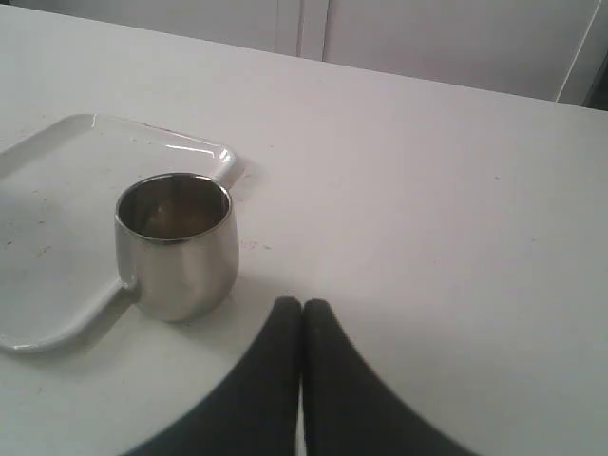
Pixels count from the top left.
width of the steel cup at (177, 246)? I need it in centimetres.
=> I'd say 7.4 cm.
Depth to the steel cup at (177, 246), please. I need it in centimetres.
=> Around 27.5 cm.
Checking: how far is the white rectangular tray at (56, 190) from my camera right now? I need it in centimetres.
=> Looks like 41.4 cm.
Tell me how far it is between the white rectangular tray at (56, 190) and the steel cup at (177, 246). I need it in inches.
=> Best guess: 8.0 in.
